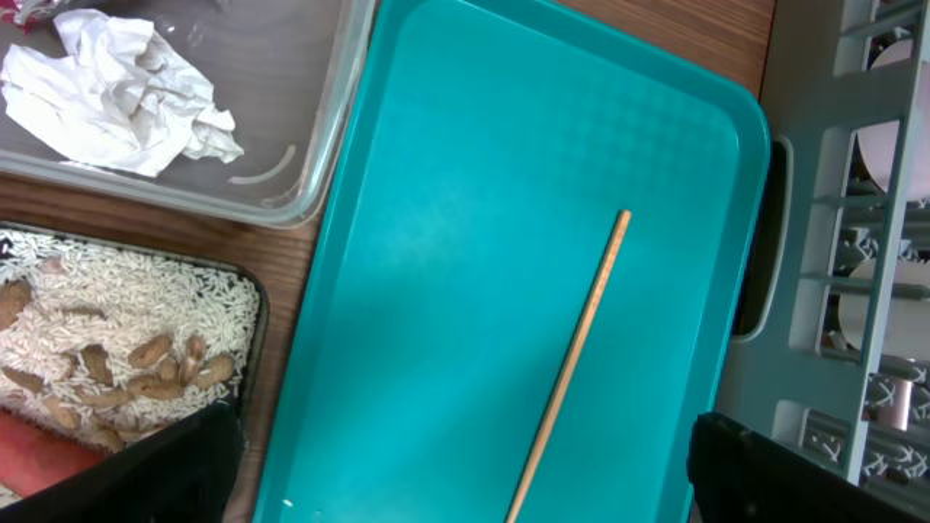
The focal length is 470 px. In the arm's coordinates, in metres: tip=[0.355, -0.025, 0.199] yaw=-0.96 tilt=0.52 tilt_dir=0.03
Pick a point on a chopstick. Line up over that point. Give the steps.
Chopstick: at (621, 224)
Spot straight below the gripper: (365, 307)
Error right in the image ≈ 0.177 m
Error up in the image ≈ 0.054 m
Image right, in the arm's axes = (cos(yaw), sin(yaw)) = (cos(-0.96), sin(-0.96)) = (0.574, -0.819)
Image up, in the arm's axes = (-sin(yaw), cos(yaw)) = (0.819, 0.574)
Move = error right × image right + error up × image up = 0.177 × (0.574, -0.819) + 0.054 × (0.819, 0.574) = (0.146, -0.114) m
Goal = tip + move = (0.355, -0.025) + (0.146, -0.114) = (0.501, -0.139) m
Length of the move = √(0.146² + (-0.114)²) = 0.185 m
Lined up before the move (within 0.02 m)? 0.185 ≥ 0.02, so no
